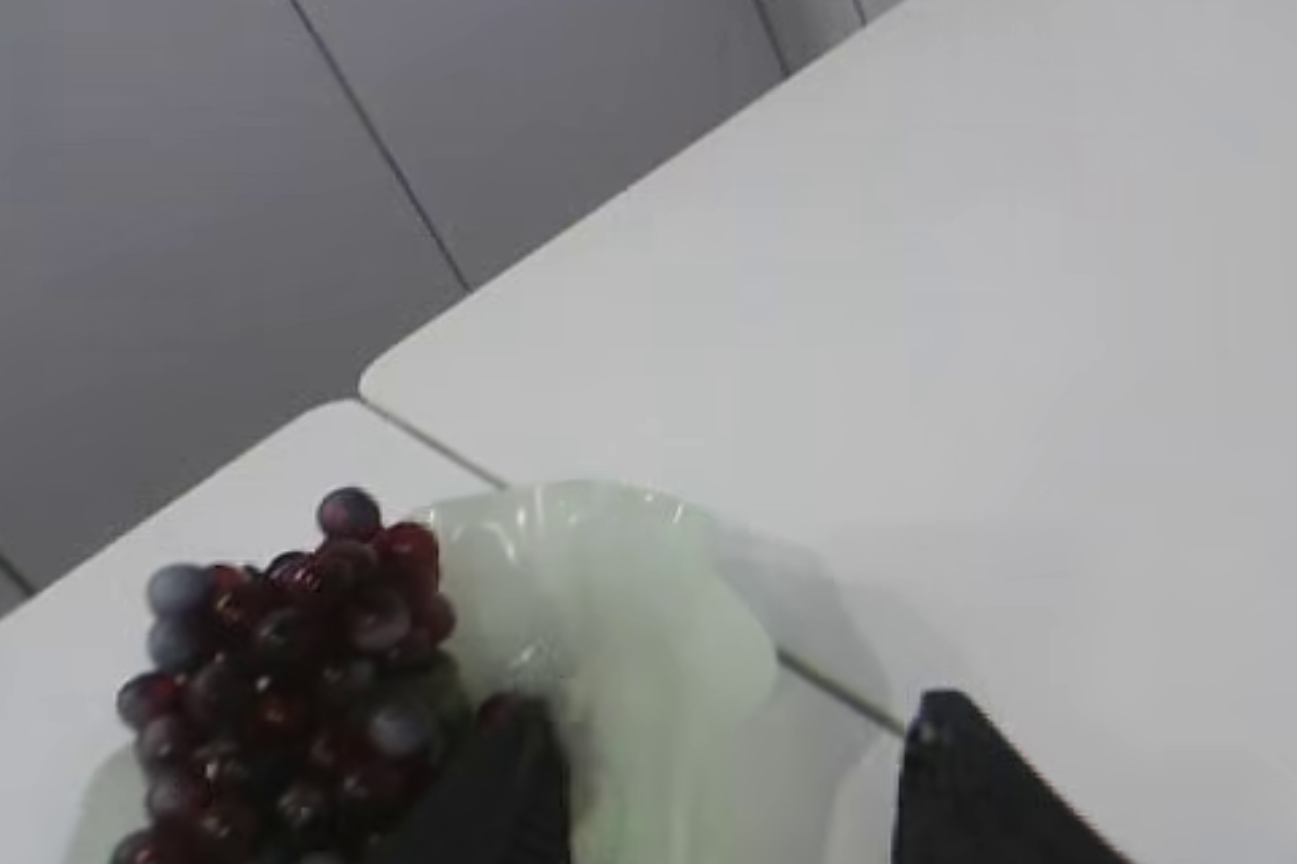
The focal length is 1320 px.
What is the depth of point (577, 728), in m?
0.42
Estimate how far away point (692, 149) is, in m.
0.80
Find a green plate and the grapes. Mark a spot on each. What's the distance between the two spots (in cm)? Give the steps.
Green plate: pixel (652, 668), depth ≈ 41.2 cm
Grapes: pixel (275, 725), depth ≈ 36.2 cm
Difference across the image ≈ 10.0 cm
Depth difference = 41.2 − 36.2 = 5.0 cm
Total distance = √(difference across the image² + depth difference²) = √(10.0² + 5.0²) = 11.2 cm
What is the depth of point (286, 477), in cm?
65.4
